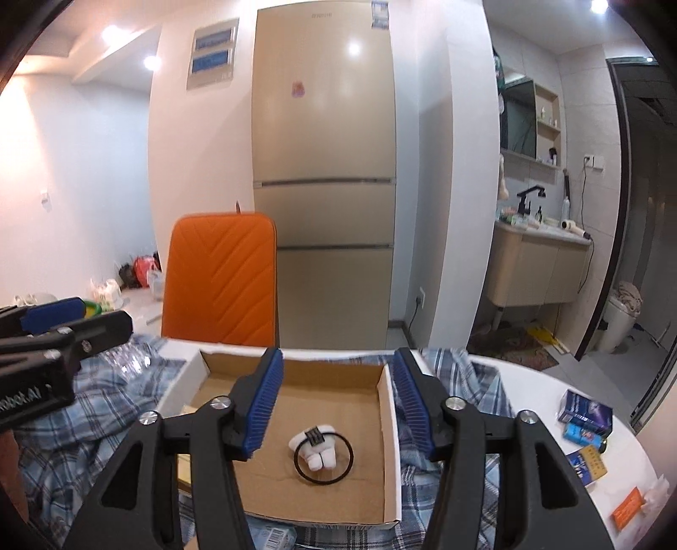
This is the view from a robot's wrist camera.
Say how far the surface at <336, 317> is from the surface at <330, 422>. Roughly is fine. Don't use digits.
eighty-two centimetres

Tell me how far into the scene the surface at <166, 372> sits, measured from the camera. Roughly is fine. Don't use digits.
thirty centimetres

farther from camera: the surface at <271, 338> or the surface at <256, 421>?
the surface at <271, 338>

